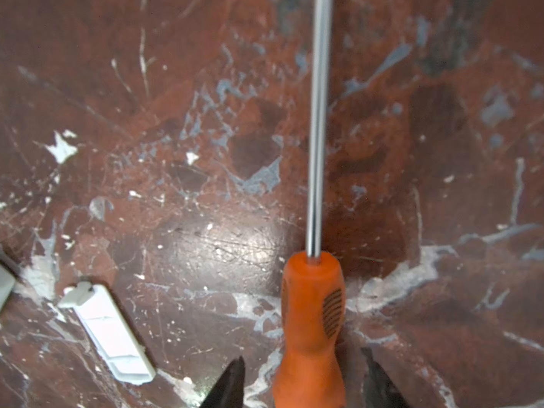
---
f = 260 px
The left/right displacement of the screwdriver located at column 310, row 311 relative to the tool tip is 4 mm to the right.
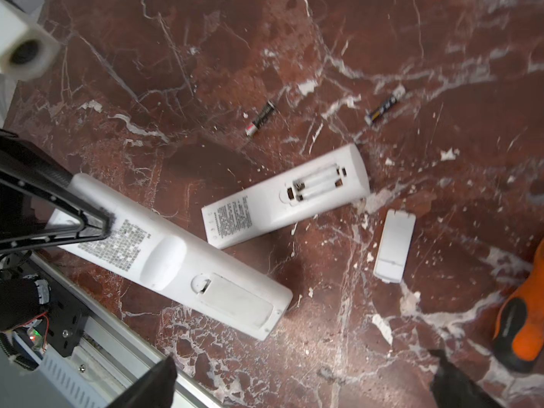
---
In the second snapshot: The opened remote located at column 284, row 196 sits 182 mm from the gripper's fingertips.
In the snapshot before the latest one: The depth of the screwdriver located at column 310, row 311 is 80 mm.
